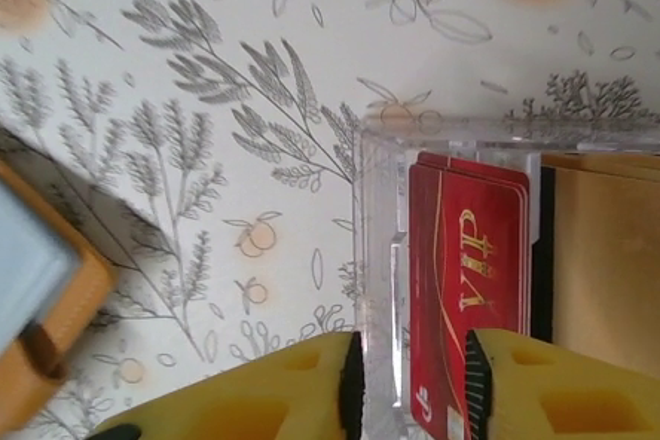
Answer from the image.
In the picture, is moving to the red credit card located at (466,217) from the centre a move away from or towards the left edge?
away from
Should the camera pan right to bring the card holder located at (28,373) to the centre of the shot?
no
